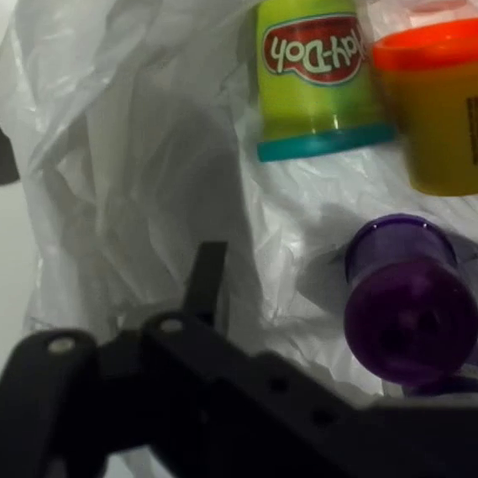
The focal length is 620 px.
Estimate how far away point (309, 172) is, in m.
0.252
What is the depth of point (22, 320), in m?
0.282
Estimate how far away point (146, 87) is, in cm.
19.7
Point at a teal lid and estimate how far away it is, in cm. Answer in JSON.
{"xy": [334, 140], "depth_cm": 20.2}
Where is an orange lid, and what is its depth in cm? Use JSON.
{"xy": [435, 46], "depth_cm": 19.8}
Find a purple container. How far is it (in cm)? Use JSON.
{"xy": [409, 311], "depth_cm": 20.4}
